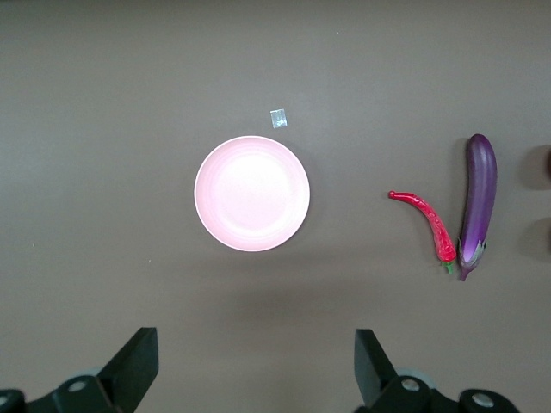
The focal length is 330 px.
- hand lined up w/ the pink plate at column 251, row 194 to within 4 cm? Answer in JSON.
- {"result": false}
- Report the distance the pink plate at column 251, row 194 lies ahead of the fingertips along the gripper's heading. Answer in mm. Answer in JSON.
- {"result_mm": 427}
